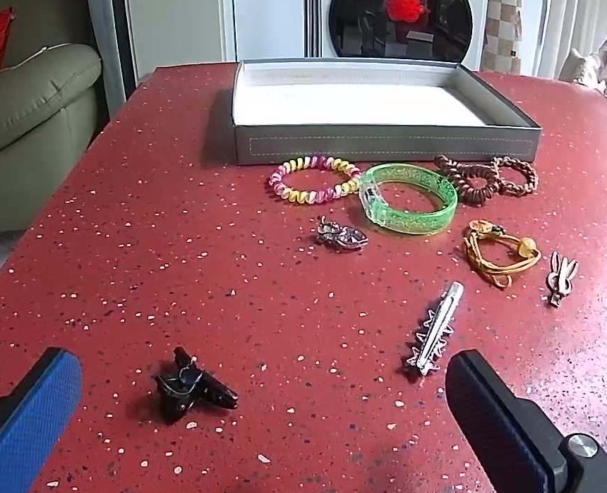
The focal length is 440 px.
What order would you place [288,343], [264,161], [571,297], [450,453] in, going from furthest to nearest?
[264,161] → [571,297] → [288,343] → [450,453]

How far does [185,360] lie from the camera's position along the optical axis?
195 mm

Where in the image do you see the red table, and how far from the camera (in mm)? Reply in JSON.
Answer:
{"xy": [115, 238], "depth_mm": 287}

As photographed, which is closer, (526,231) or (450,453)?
(450,453)

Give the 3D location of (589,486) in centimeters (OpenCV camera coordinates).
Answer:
(5.3, 4.3, 5.7)

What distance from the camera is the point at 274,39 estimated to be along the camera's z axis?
1342 mm

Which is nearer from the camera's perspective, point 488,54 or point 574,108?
point 574,108

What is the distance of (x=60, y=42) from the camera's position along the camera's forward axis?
1.122 m

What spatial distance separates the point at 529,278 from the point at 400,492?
0.549ft

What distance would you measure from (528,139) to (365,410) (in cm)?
30.9

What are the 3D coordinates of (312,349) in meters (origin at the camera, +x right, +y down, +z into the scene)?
(0.005, 0.052, 0.218)

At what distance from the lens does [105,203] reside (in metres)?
0.322

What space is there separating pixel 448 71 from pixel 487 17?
1.079 m

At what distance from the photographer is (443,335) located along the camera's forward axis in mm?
224

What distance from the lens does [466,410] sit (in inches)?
3.94

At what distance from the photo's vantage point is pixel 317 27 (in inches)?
44.21

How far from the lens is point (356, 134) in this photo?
13.77 inches

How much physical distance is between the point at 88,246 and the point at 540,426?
0.287m
